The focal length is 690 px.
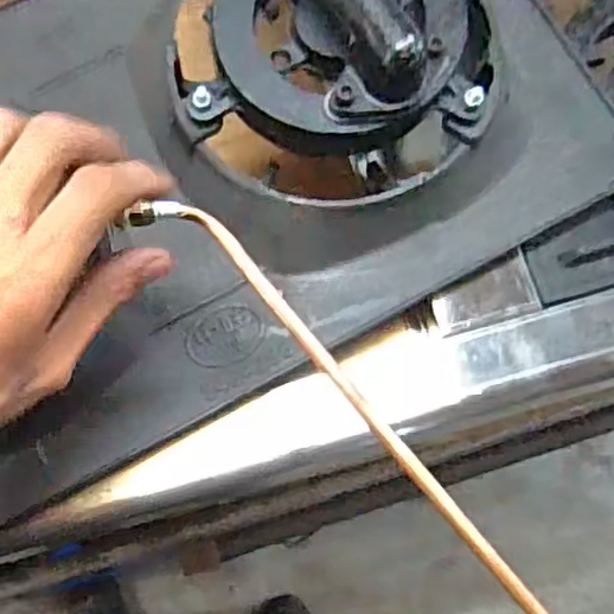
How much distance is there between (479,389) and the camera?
436 millimetres

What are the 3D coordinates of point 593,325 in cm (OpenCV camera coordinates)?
(16.4, 1.6, 44.6)

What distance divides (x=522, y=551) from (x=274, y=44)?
1334mm

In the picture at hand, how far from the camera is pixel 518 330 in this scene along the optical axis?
440mm

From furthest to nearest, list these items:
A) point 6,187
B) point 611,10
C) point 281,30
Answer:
point 611,10
point 281,30
point 6,187

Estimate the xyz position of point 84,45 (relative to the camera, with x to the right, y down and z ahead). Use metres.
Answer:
(-0.142, -0.159, 0.451)

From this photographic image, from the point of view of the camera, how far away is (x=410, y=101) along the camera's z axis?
39.4 centimetres

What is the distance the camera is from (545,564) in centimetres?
143.5

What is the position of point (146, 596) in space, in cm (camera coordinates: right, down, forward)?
(-32.2, 58.5, 128.2)

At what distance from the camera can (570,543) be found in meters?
1.446

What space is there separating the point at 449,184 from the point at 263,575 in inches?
43.23

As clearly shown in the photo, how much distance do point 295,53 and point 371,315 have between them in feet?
0.485

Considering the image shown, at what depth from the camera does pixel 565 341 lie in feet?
1.458

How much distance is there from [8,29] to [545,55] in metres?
0.328

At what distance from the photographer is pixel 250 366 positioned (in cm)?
40.4

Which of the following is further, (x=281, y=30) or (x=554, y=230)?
(x=554, y=230)

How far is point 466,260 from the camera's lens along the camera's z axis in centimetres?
43.7

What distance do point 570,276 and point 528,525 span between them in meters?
1.158

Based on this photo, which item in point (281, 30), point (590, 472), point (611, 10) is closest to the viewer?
point (281, 30)

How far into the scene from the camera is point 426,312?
0.450 m

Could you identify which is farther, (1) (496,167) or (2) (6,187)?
(1) (496,167)

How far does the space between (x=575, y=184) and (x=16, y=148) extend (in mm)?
329
